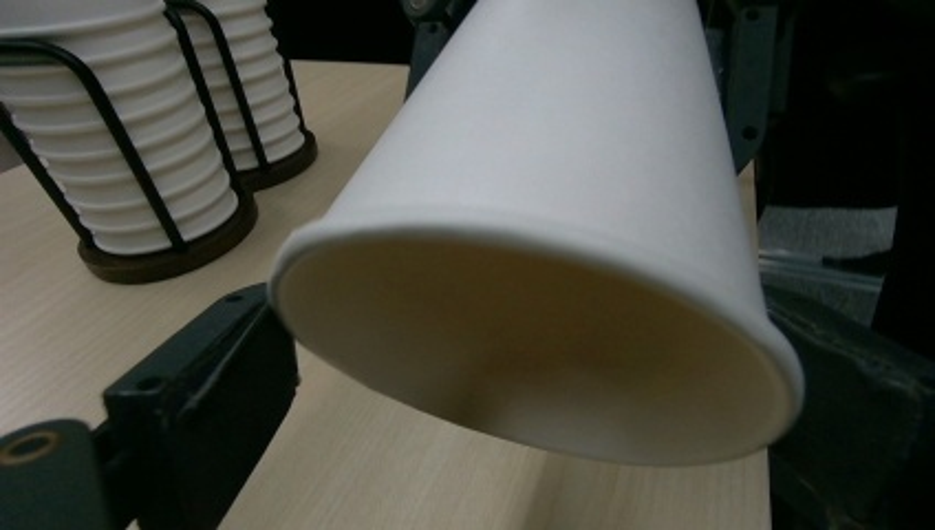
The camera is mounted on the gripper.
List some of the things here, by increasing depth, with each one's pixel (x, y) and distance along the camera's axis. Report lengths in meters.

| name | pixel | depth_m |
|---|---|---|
| black wire cup holder | [181, 257] | 0.276 |
| black wire cup holder | [265, 175] | 0.351 |

